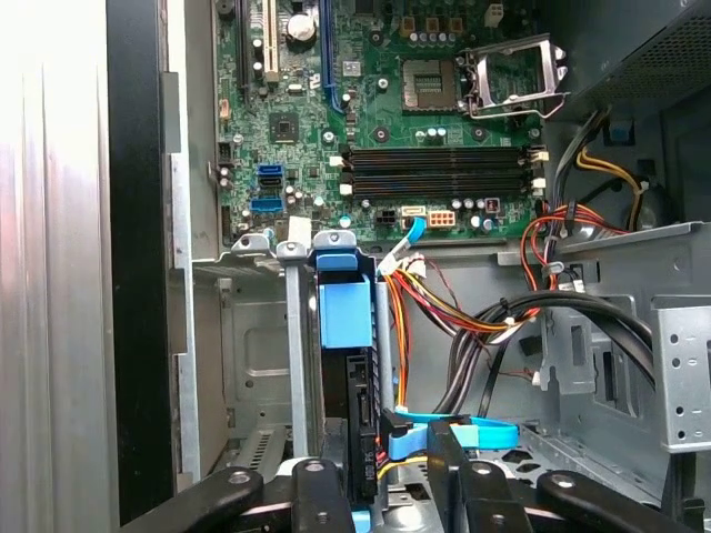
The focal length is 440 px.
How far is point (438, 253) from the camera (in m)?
0.343
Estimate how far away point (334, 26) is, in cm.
33.5
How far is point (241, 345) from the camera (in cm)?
33.3
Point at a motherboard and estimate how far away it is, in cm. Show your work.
Position in the image: (349, 128)
Edge pixels: (217, 122), (540, 118)
Apparent size = sqrt((540 - 217)**2 + (122 - 118)**2) = 323 px
True size ~ 24.6 cm
Distance = focal length * true size / apparent size = 440 * 24.6 / 323 = 33.5 cm
